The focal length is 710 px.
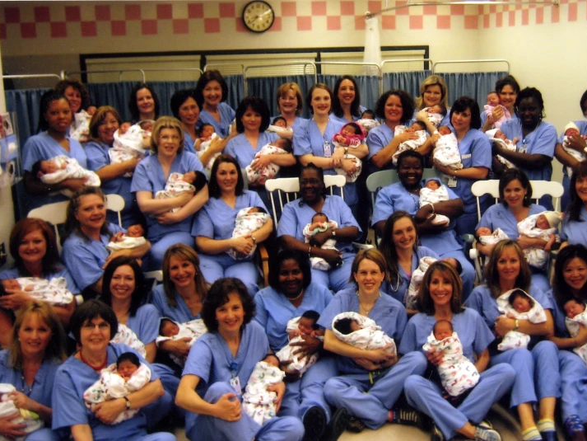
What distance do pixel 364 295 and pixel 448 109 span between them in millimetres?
2193

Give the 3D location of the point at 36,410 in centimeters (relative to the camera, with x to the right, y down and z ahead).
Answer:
(-103, 76, 284)

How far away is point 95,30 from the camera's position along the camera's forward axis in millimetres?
7195

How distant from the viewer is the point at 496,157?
14.7 ft

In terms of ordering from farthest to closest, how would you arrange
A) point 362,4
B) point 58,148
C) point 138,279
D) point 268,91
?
1. point 362,4
2. point 268,91
3. point 58,148
4. point 138,279

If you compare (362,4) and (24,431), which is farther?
(362,4)

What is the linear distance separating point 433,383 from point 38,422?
1.69 metres

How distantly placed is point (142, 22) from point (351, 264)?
4.51 meters

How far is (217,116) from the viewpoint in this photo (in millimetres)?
4760

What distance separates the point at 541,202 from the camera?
4.38 m

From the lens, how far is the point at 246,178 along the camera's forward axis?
4.44m

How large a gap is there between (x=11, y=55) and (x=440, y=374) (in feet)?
18.9

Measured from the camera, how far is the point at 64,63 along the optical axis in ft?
23.6

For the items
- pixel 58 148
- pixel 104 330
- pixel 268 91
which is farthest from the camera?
pixel 268 91

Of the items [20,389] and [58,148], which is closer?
[20,389]

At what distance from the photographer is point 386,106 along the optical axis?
459cm

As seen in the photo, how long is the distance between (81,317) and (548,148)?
2.98m

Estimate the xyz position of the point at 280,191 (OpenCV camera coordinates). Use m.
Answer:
(-0.08, -0.18, 4.39)

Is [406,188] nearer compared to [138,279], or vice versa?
[138,279]

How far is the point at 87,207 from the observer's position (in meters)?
3.57

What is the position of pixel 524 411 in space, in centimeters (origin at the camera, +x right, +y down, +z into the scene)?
(100, 83, 306)

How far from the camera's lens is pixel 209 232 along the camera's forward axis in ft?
13.0

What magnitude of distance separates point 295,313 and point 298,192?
1297 mm
